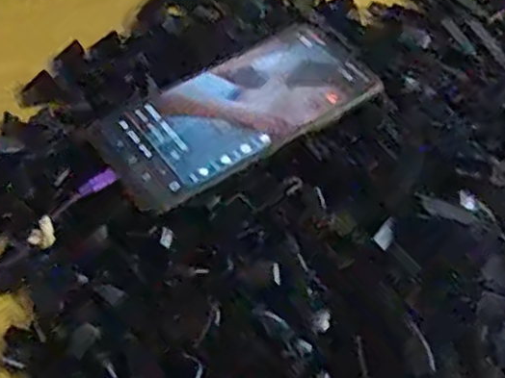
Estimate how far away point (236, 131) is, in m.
0.403
